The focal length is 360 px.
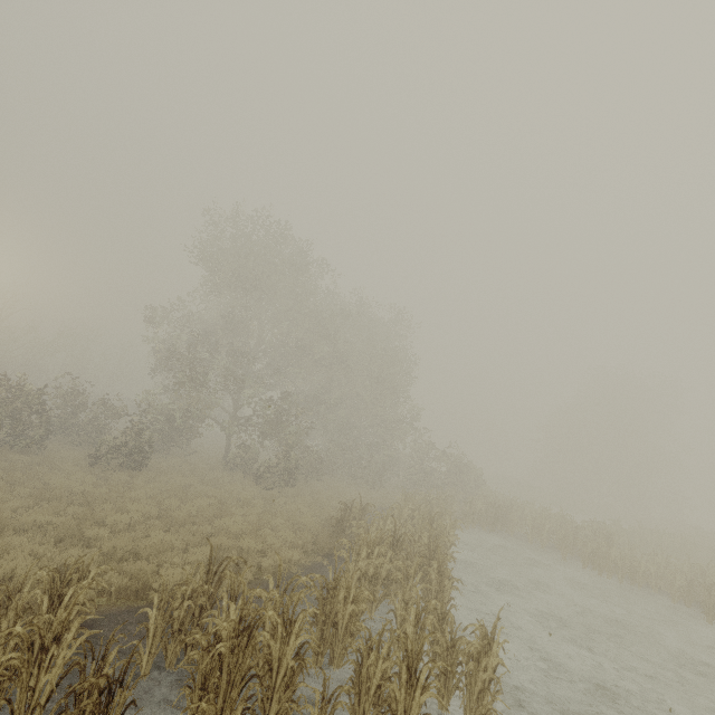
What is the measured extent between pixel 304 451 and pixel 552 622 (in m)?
16.3

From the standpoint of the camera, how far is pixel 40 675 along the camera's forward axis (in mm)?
3914

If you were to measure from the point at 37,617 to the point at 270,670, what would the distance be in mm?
3163

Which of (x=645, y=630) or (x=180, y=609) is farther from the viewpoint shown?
(x=645, y=630)

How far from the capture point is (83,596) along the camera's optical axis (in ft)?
19.1

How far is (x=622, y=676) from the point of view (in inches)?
336

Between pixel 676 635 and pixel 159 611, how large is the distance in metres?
15.4

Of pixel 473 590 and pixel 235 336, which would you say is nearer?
pixel 473 590

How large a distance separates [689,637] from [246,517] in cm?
1519

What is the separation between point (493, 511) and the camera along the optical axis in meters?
21.4

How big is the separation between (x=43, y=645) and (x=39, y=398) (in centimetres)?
1691

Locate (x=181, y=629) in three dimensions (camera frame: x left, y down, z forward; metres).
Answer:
(2.95, 4.56, 6.00)

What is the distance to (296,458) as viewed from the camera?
20.4 meters

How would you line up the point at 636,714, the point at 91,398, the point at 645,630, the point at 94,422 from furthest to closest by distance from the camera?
the point at 91,398, the point at 94,422, the point at 645,630, the point at 636,714

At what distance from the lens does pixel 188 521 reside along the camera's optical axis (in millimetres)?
11602

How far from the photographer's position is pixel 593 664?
28.9ft

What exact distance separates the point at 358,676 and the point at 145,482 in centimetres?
1451

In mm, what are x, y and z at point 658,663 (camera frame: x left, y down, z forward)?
(-8014, 8133, 9516)

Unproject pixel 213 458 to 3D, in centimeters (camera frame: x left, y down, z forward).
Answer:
(986, 695, 2456)

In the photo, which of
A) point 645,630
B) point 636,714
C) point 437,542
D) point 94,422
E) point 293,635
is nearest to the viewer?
point 293,635

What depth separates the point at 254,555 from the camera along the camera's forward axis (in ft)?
33.0

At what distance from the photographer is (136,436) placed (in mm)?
17125

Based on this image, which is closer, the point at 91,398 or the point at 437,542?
the point at 437,542
